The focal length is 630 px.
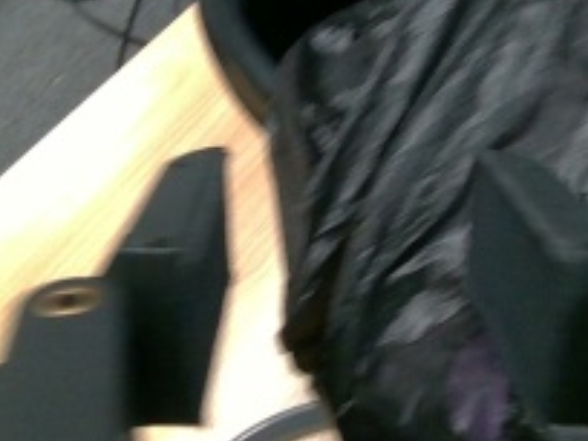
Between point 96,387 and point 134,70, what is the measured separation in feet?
1.689

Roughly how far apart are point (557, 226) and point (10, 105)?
1494mm

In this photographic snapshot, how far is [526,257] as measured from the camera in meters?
0.086

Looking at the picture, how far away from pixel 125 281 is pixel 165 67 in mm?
489

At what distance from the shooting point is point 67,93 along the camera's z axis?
139.7 cm

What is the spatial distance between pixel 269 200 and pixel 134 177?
4.31 inches

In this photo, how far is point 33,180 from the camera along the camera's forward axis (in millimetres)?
493

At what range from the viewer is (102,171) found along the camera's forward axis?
49.1cm

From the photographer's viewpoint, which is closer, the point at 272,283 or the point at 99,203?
the point at 272,283

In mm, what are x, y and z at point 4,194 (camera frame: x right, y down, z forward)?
(-224, -20, 489)

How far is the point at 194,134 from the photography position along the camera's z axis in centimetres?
50.0

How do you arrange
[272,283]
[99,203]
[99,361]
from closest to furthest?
[99,361] → [272,283] → [99,203]

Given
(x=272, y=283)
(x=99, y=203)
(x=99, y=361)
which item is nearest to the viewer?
(x=99, y=361)

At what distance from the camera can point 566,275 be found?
0.247 ft

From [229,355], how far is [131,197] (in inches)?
5.88

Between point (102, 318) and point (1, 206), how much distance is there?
0.458m

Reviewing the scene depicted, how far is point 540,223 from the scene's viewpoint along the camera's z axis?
84 mm

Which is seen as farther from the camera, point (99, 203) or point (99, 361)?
point (99, 203)

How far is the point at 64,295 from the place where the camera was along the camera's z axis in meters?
0.077

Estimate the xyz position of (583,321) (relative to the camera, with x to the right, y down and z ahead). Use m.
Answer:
(0.036, 0.012, 0.076)

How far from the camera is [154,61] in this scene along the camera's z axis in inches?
21.44

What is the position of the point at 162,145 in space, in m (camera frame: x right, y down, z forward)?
(-0.103, -0.060, 0.498)
